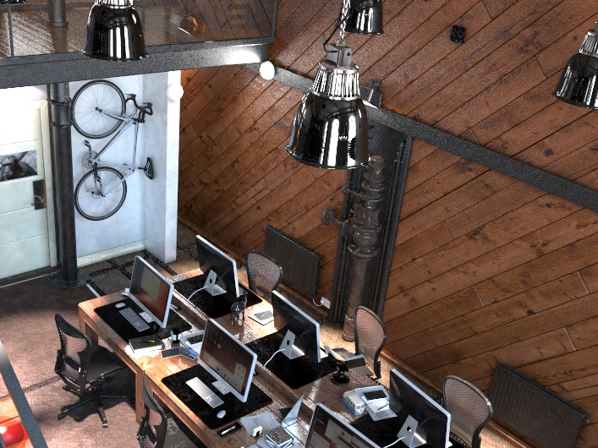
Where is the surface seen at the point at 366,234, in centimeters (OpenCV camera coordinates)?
(76, 12, 843)

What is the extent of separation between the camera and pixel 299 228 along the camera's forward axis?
9562 mm

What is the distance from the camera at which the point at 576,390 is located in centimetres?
701

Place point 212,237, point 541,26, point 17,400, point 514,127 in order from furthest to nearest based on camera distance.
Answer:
point 212,237, point 514,127, point 541,26, point 17,400

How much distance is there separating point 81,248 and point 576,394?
644 cm

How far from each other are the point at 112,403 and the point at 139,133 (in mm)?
3806

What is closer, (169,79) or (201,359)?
(201,359)

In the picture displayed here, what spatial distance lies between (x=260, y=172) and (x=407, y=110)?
8.87ft

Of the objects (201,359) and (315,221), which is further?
(315,221)

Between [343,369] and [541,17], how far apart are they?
3.65 m

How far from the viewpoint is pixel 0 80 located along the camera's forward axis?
23.6 feet

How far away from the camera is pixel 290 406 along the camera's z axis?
22.2 ft

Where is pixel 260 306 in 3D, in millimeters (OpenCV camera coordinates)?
(-427, 908, 8244)

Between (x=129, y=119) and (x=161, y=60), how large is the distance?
4.84ft

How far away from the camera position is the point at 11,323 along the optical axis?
28.8ft

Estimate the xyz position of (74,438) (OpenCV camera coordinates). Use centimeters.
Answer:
(-215, 205, 718)

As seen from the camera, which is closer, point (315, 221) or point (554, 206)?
point (554, 206)

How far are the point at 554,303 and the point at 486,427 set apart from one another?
1719 mm

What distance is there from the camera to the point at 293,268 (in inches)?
382

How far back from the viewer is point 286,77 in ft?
29.6

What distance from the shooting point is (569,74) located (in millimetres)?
5193

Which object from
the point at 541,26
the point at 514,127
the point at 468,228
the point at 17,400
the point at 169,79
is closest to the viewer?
the point at 17,400

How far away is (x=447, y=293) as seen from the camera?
796 centimetres
